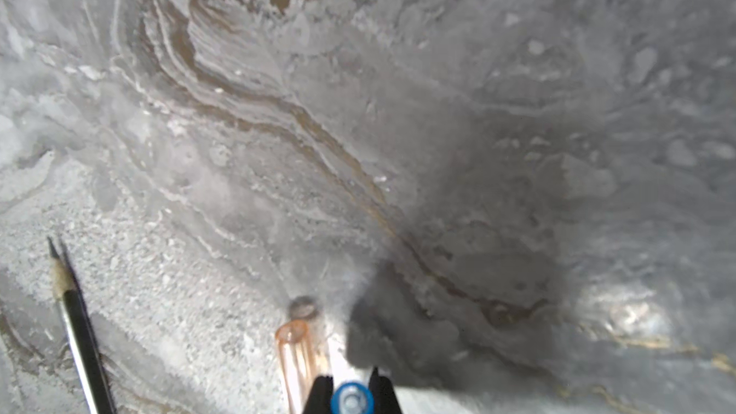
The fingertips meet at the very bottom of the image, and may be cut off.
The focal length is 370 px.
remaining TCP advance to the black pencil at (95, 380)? 3.2 cm.
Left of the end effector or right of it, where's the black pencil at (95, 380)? Left.
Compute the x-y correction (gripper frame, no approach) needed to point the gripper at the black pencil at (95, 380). 10.3 cm left and 3.5 cm down.
